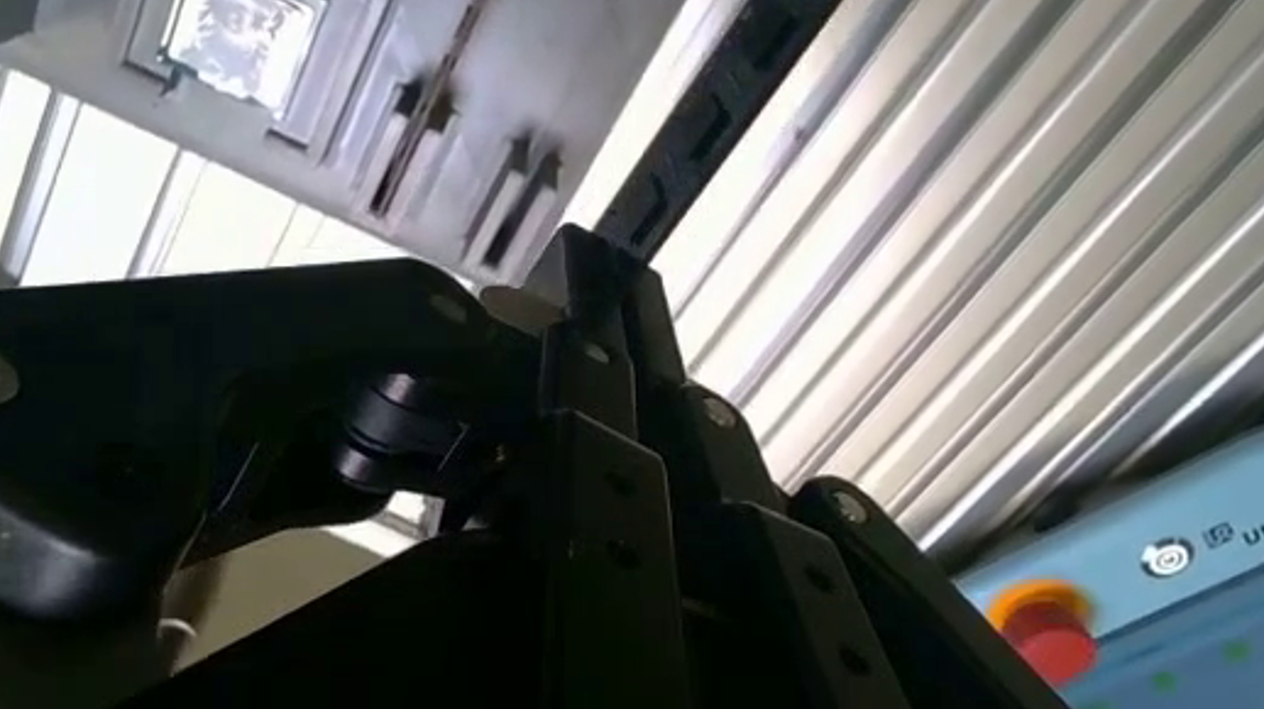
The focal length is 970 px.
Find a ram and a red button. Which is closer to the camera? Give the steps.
Ram: at (773, 20), depth ~ 14.1 cm
Red button: at (1042, 624), depth ~ 32.6 cm
Depths: 14.1 < 32.6
Closer to the camera: ram
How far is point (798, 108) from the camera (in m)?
0.289
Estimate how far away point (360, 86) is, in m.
0.274
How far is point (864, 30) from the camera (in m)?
0.278
